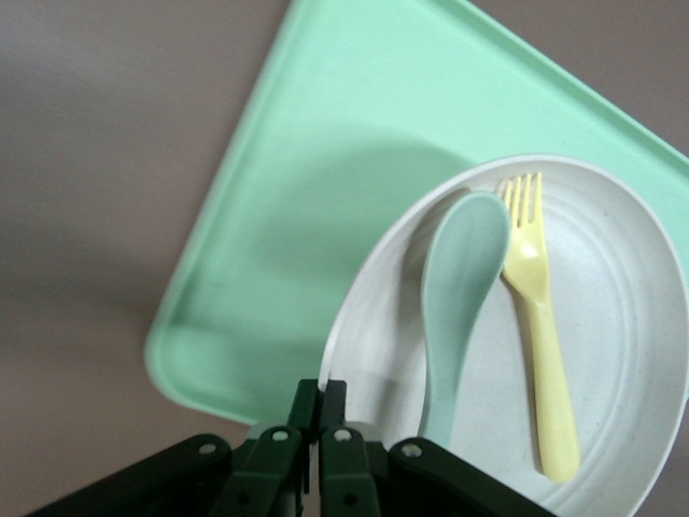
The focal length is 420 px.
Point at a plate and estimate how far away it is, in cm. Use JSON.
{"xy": [616, 271], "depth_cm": 19.1}
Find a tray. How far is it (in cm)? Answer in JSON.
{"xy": [381, 97], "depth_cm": 22.7}
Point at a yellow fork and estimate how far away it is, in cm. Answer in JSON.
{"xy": [524, 269], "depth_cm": 18.0}
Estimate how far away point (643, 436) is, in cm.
19.5
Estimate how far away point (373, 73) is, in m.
0.22
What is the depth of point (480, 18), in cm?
23.0
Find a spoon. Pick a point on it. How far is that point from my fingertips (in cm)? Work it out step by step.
Where the fingertips would meet: pixel (321, 420), depth ≈ 16.4 cm
Spoon: pixel (467, 250), depth ≈ 16.6 cm
Forward = object depth - fingertip depth = 16.6 - 16.4 = 0.2 cm
Right of the fingertips ≈ 5.8 cm
Down from the fingertips ≈ -6.7 cm
Distance = √(forward² + right² + down²) = √(0.2² + 5.8² + (-6.7)²) = 8.9 cm
